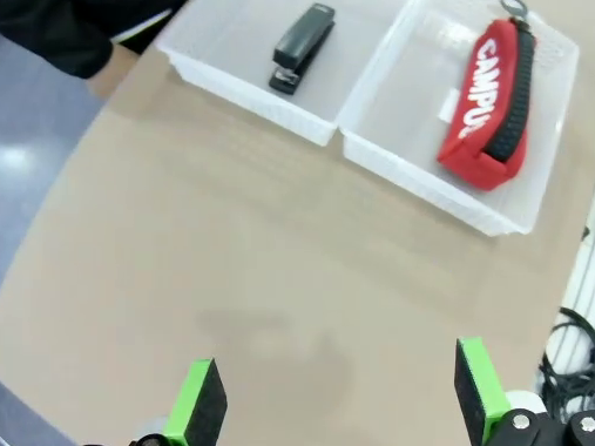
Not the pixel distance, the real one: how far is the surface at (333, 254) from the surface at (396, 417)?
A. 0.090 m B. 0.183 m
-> B
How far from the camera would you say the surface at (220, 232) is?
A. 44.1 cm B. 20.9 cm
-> A
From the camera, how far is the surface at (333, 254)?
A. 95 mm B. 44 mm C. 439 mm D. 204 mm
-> C
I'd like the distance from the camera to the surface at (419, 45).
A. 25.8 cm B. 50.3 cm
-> B
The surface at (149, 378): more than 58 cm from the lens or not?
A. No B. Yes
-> A
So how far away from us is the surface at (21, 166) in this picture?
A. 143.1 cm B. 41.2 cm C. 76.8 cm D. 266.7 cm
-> A
